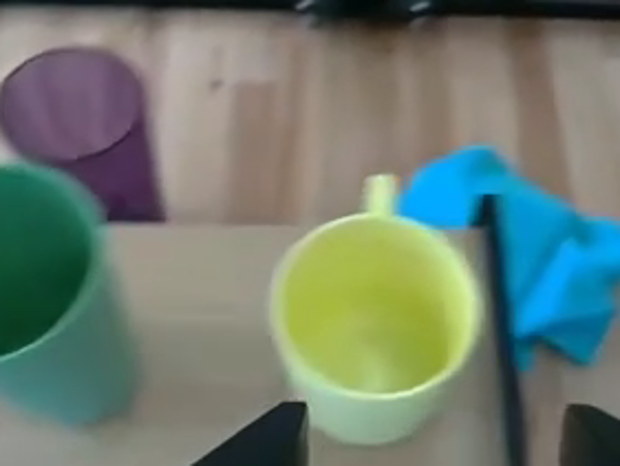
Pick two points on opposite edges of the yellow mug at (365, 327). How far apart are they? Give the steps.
Physical size ≈ 9.2 cm
Edges: (296, 391), (454, 247)
Size in pixels = √((454 − 296)² + (391 − 247)²) = 214 px
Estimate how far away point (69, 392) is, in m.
0.302
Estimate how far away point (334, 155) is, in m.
0.615
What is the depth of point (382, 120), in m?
0.634
